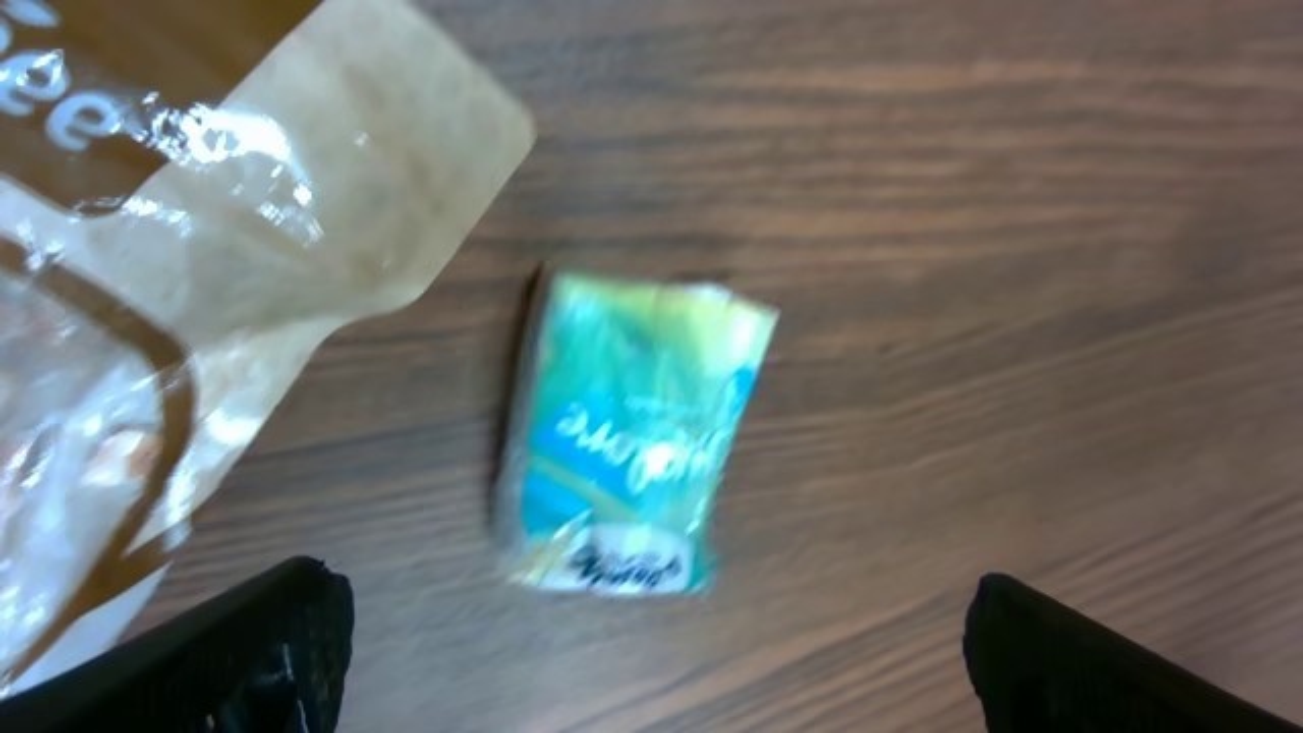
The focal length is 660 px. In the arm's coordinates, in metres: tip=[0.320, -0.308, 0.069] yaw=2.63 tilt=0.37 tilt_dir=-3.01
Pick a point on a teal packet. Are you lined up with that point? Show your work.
Teal packet: pixel (644, 349)
Going straight down, the gripper lands at: (585, 484)
Offset right in the picture ≈ 0.012 m
Offset up in the picture ≈ 0.027 m
Picture right, in the arm's axes = (cos(yaw), sin(yaw)) = (cos(2.63), sin(2.63)) = (-0.872, 0.490)
Picture up, in the arm's axes = (-sin(yaw), cos(yaw)) = (-0.490, -0.872)
Move = offset right * picture right + offset up * picture up = 0.012 * (-0.872, 0.490) + 0.027 * (-0.490, -0.872) = (-0.024, -0.018) m
New position = tip + move = (0.320, -0.308) + (-0.024, -0.018) = (0.296, -0.326) m
Length of the move = sqrt((-0.024)^2 + (-0.018)^2) = 0.030 m
Lined up (within 0.02 m)? 0.030 >= 0.02, so no
